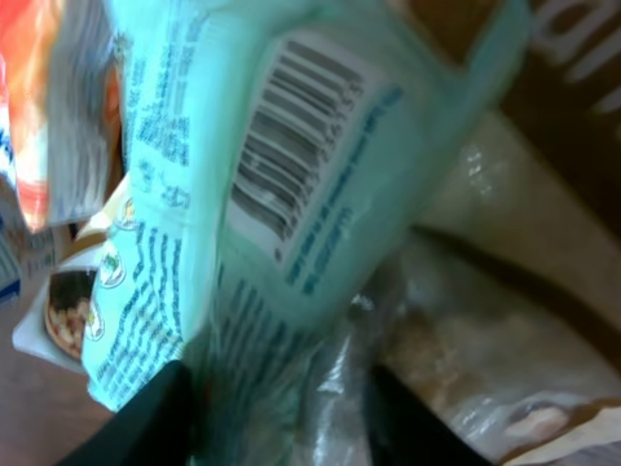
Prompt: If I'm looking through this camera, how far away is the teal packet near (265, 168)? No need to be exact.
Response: Roughly 7 centimeters from the viewpoint.

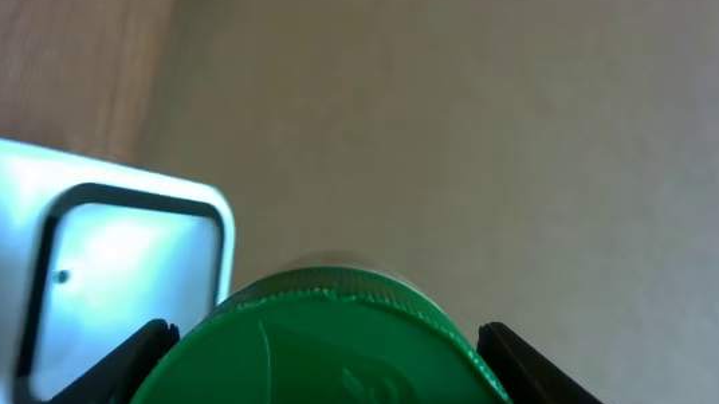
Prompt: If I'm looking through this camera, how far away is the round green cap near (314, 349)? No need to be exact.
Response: Roughly 6 centimeters from the viewpoint.

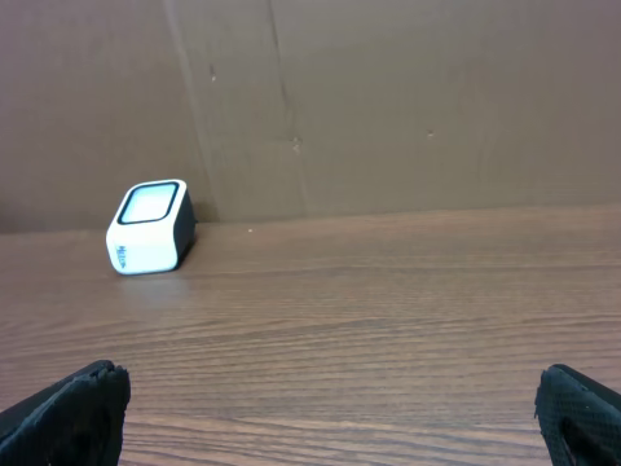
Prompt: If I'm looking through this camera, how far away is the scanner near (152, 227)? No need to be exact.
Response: Roughly 55 centimeters from the viewpoint.

